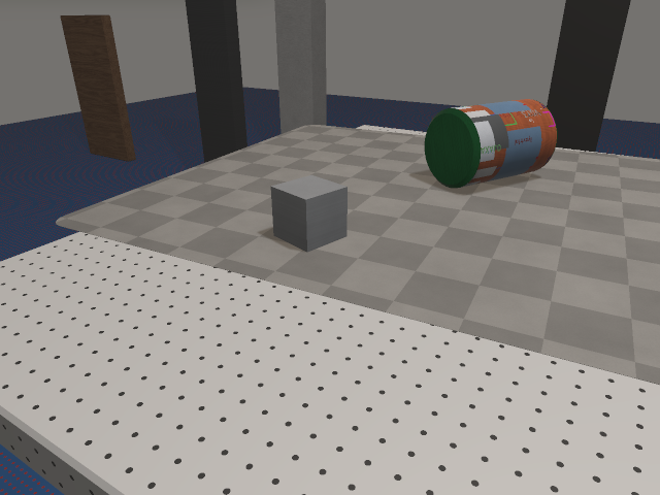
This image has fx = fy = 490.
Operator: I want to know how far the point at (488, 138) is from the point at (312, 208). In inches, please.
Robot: 7.5
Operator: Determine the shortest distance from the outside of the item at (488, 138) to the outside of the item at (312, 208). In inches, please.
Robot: 5.6
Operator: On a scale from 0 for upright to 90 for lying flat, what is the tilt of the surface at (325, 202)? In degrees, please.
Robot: 0
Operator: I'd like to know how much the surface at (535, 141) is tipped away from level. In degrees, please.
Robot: 81
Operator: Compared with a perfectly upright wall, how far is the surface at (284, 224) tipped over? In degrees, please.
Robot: 0
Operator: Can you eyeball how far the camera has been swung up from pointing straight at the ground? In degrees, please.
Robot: 64
